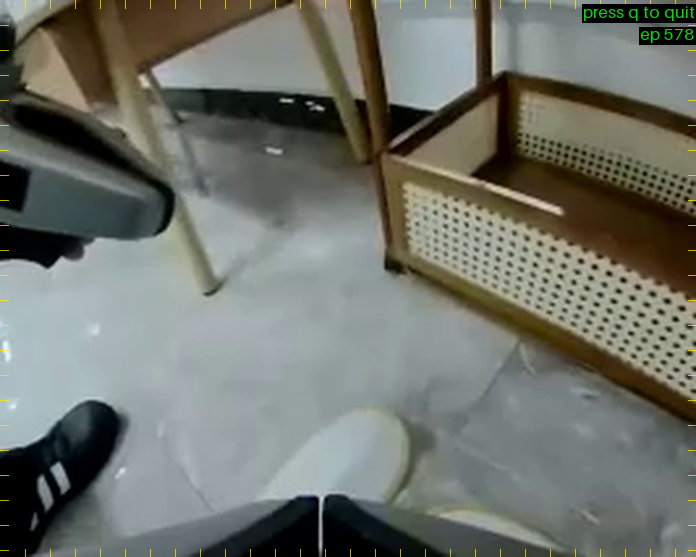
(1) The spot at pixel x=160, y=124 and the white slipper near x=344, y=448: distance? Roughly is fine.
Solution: 135 cm.
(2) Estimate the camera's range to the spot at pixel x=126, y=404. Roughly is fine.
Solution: 49 cm.
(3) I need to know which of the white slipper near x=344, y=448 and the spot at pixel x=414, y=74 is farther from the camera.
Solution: The spot at pixel x=414, y=74.
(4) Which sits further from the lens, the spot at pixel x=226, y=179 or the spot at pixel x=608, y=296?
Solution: The spot at pixel x=226, y=179.
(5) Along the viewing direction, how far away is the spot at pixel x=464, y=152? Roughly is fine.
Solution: 54 cm.
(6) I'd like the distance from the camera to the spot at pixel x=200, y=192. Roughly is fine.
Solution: 86 cm.
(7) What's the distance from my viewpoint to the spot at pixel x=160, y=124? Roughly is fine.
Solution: 130 cm.
